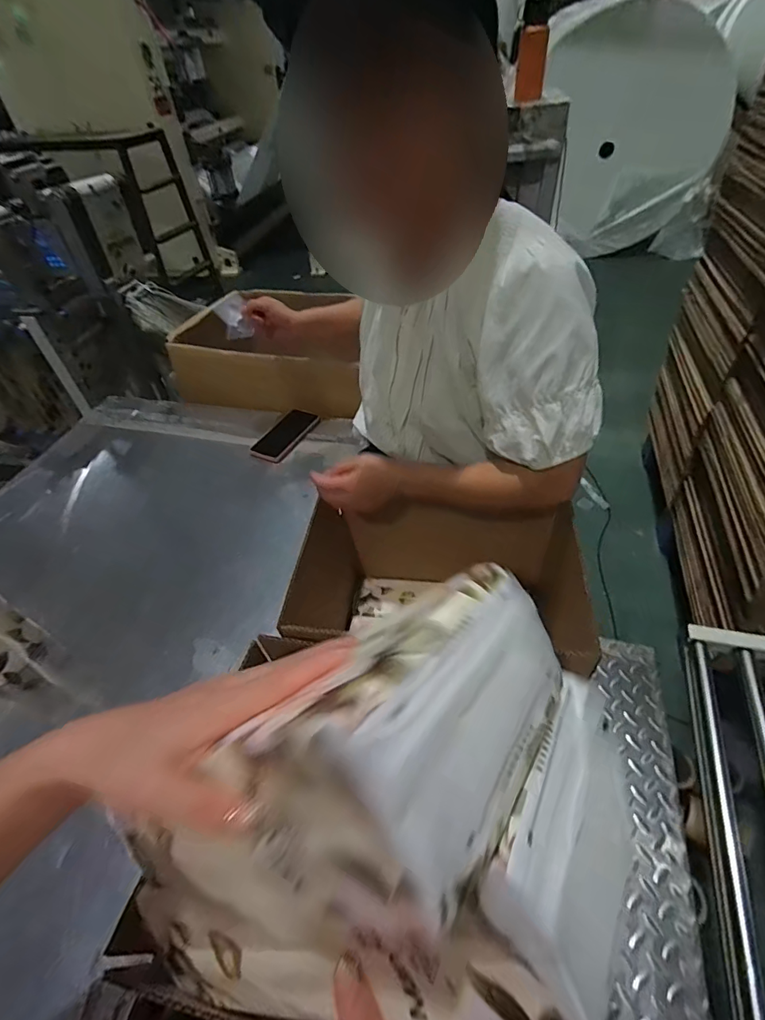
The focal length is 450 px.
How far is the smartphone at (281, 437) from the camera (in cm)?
96.8
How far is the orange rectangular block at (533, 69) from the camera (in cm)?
137.0
